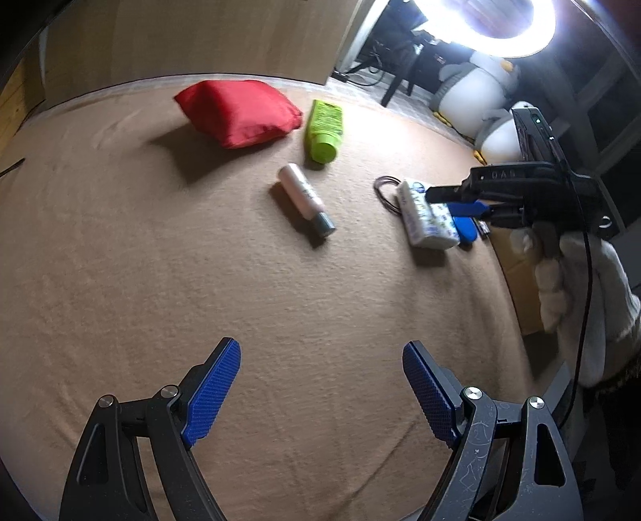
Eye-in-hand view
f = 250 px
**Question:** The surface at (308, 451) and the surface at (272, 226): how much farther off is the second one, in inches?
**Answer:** 2.3 inches

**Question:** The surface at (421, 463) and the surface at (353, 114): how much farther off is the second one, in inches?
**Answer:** 6.5 inches

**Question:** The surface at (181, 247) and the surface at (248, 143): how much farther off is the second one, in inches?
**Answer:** 1.2 inches

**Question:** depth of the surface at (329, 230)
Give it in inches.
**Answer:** 7.8 inches

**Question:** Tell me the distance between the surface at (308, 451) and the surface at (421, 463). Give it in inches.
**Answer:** 4.2 inches

